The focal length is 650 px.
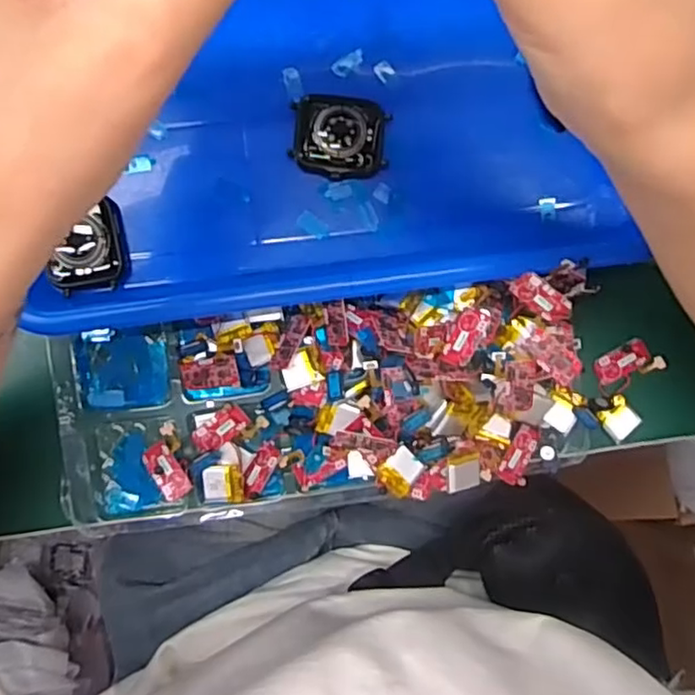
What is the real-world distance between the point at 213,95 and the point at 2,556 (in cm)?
73.7

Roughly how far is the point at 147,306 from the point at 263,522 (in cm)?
22.1

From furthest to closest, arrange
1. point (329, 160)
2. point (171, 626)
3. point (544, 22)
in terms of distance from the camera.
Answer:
point (171, 626), point (329, 160), point (544, 22)

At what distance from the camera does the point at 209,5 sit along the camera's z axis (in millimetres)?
146

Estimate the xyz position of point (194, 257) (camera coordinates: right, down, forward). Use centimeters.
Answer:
(-7.6, -4.4, 32.5)

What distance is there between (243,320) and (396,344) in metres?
0.079

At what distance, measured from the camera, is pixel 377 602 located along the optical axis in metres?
0.405

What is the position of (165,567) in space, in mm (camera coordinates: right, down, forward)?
(-131, 159, 468)

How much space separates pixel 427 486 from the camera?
328 mm

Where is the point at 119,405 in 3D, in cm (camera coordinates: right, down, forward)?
(-11.6, 3.0, 33.3)

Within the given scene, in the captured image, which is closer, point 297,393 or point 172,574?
point 297,393

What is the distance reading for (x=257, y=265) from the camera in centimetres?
32.5

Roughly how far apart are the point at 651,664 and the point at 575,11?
15.12 inches

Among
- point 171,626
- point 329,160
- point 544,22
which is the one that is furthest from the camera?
point 171,626

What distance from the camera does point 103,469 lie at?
330mm

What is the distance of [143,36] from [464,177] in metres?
0.219

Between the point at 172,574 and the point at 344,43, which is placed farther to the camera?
the point at 172,574

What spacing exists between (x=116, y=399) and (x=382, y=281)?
0.147 meters

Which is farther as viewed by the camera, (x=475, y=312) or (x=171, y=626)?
(x=171, y=626)

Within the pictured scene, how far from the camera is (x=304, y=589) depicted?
450mm

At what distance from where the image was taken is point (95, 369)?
0.333 metres

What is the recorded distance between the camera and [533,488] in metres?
0.454

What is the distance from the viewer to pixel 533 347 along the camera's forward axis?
1.042 ft
